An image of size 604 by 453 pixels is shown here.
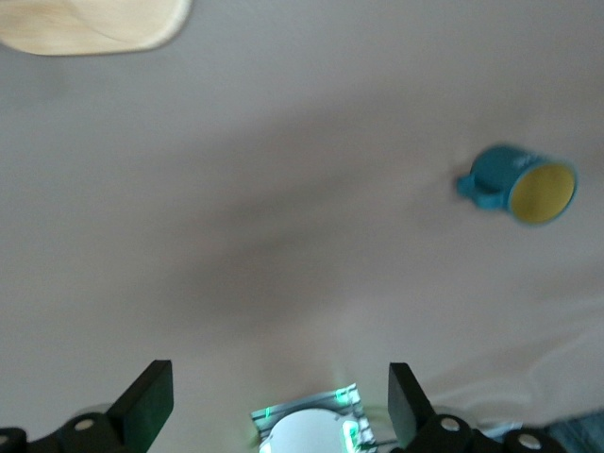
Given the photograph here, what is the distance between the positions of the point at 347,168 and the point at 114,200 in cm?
29.6

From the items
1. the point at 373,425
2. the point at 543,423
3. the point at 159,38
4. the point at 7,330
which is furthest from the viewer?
the point at 543,423

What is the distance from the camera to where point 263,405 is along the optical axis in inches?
24.99

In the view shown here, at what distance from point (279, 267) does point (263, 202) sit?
0.331 ft

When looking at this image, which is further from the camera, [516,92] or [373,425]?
[373,425]

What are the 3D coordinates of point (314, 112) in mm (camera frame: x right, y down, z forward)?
(12, -140, 435)

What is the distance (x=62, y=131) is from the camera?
0.41m

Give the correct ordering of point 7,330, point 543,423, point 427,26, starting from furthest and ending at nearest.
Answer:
point 543,423 → point 7,330 → point 427,26

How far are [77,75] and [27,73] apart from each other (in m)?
0.05

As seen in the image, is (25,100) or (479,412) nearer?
(25,100)

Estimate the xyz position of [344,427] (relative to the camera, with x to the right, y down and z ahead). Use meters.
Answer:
(0.072, 0.356, 0.658)

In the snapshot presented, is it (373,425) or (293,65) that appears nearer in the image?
(293,65)

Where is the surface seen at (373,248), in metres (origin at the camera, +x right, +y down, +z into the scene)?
(0.098, 0.026, 0.523)

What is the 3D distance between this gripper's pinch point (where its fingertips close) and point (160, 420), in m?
0.05

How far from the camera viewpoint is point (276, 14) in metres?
0.39

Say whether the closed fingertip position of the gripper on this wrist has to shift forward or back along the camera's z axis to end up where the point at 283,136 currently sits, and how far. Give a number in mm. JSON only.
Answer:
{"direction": "forward", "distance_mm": 279}

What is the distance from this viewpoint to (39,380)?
1.840 ft

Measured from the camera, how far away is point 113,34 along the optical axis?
0.38m

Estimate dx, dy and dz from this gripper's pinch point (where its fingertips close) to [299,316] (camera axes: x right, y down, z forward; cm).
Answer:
(0.2, 7.0, 39.7)

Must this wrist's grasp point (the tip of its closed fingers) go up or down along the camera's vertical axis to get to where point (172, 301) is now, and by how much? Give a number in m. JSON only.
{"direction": "down", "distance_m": 0.040}

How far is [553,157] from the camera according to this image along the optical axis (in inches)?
19.41

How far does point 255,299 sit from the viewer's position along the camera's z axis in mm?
538

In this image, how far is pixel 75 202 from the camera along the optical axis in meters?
0.45

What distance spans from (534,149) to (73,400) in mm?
788

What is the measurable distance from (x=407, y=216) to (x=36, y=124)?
18.36 inches

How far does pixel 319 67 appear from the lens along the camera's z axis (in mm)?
414

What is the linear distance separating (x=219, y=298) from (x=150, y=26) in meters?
0.35
